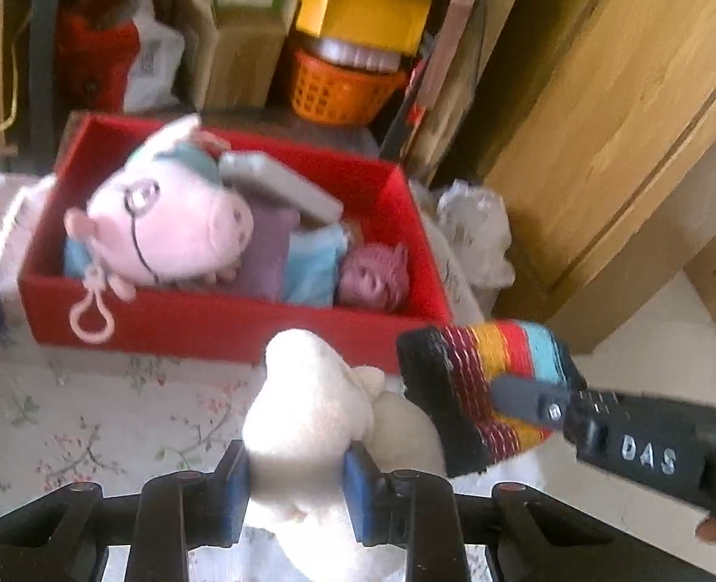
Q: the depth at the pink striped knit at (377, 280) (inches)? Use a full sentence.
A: The depth of the pink striped knit at (377, 280) is 14 inches.
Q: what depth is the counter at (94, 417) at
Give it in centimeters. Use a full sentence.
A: The camera sees the counter at (94, 417) at a depth of 26 centimeters.
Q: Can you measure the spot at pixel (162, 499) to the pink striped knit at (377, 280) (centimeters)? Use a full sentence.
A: The spot at pixel (162, 499) and the pink striped knit at (377, 280) sit about 29 centimeters from each other.
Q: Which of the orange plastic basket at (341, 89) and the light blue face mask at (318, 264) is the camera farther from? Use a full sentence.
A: Of the orange plastic basket at (341, 89) and the light blue face mask at (318, 264), the one sitting further away is the orange plastic basket.
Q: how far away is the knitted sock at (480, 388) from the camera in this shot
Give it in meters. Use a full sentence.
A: From the lens, the knitted sock at (480, 388) is about 0.20 meters away.
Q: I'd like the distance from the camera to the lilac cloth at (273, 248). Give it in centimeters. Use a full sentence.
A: The depth of the lilac cloth at (273, 248) is 33 centimeters.
